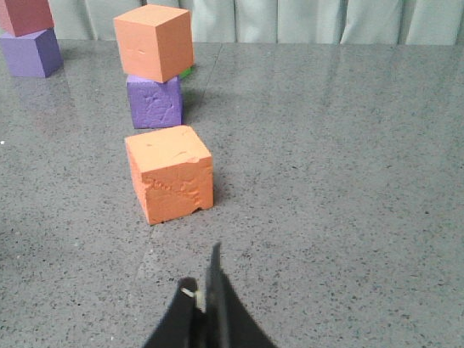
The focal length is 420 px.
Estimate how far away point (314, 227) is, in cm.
36.4
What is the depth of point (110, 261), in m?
0.34
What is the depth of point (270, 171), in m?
0.43
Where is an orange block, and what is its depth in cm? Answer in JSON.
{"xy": [170, 160], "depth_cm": 34.9}
